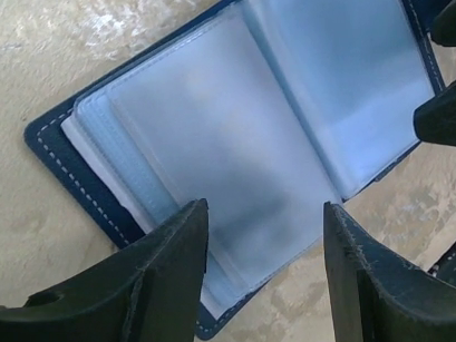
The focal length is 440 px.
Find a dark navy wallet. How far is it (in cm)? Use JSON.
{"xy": [270, 108], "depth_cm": 16.7}
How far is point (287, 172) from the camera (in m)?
0.173
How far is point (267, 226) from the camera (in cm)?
16.9
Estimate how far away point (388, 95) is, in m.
0.196
